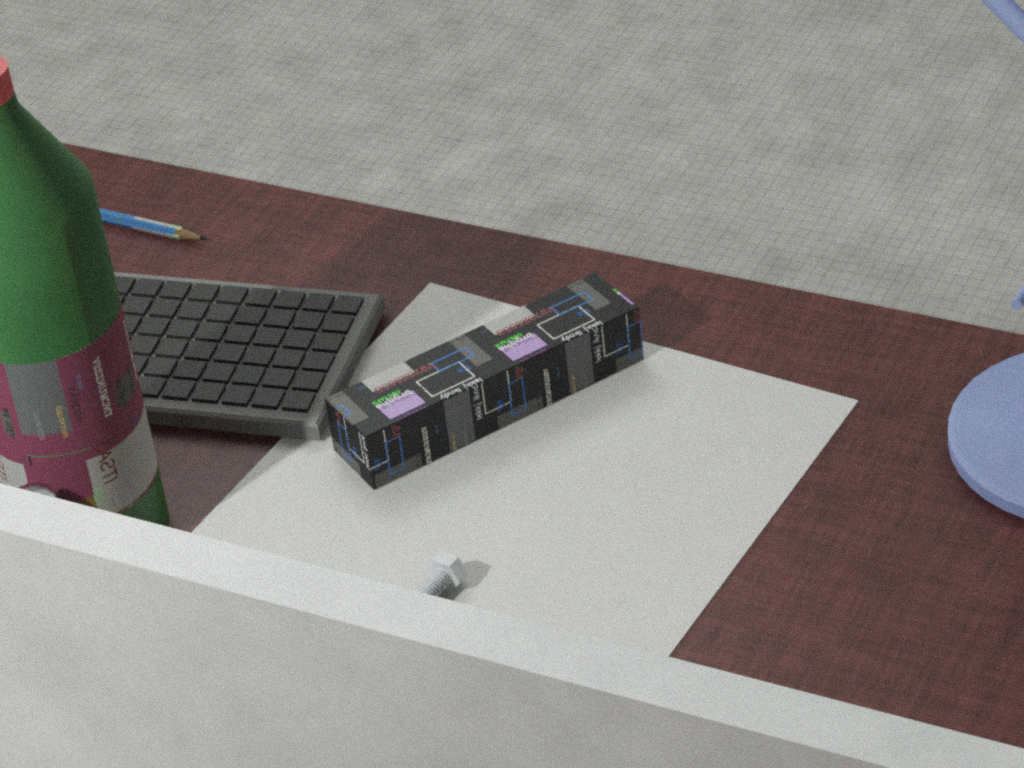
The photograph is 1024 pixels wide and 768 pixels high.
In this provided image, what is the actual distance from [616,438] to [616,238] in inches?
70.96

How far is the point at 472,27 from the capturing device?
12.676 feet

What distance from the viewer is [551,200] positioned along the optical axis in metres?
3.52

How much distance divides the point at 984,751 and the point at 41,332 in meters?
0.80

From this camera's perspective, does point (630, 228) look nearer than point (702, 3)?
Yes

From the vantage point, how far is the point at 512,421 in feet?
5.50

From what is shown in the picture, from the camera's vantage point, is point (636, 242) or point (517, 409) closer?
point (517, 409)

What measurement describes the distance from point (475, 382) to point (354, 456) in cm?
8.2

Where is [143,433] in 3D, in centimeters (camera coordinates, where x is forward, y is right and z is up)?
(158.6, -20.5, -2.7)

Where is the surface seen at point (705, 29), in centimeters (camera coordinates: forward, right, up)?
(380.1, 25.7, 47.2)

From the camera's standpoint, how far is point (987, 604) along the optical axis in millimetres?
1519

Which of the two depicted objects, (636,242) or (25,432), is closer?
(25,432)

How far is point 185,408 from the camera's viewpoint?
1.70 meters

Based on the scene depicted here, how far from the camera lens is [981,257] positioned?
3344mm

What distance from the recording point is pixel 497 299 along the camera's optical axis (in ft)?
5.83

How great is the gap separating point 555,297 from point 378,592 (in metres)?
0.82

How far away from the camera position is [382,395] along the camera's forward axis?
5.397 feet

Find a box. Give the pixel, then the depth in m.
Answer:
[484,380], 1.647 m
